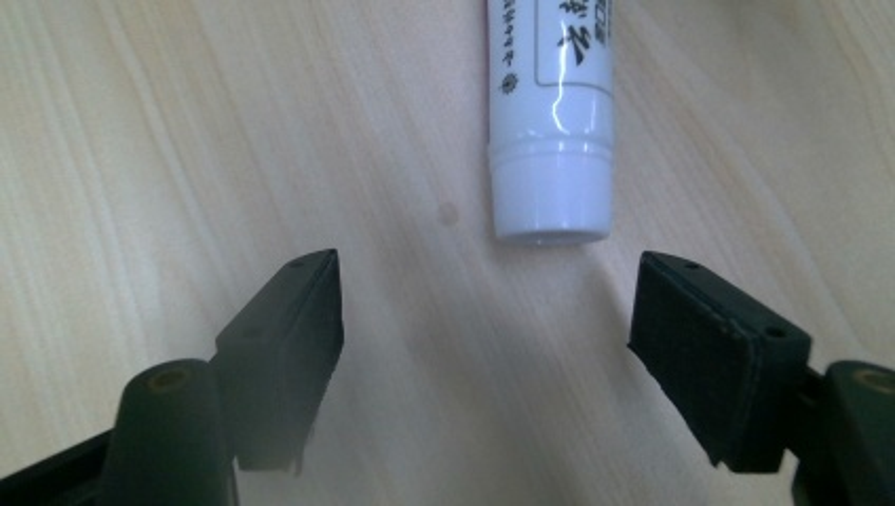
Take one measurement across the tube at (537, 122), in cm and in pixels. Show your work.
Actual span ≈ 3.1 cm
Edges: (488, 122), (613, 122)
Span in the image = 613 - 488 = 125 px
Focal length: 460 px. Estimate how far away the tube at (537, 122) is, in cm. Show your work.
Distance from the camera = focal length * actual span / span in the image = 460 * 3.1 / 125 = 11.4 cm
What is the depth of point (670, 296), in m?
0.083
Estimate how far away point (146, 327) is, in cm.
13.1
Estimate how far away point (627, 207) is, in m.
0.124
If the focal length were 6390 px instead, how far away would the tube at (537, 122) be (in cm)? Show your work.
Distance from the camera = focal length * actual span / span in the image = 6390 * 3.1 / 125 = 158.5 cm
